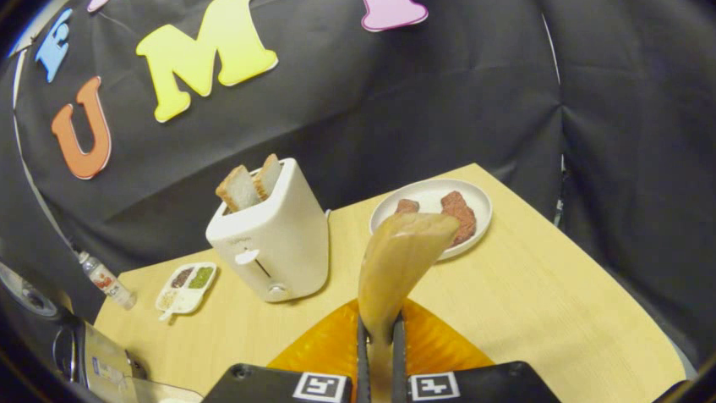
The point at (x=277, y=95): more than 330 millimeters from the lens or not?
Yes.

Depth to the point at (x=502, y=46), please. Answer in mm. Leave out the unit.
572

Say the depth of the point at (x=380, y=245). Answer in mm. Leave out the unit.
92

What's the distance from my viewpoint to the point at (x=528, y=346) in mm? Leave out the unit.
208

depth from camera for the point at (x=592, y=93)
Answer in mm. Leave out the unit.
494

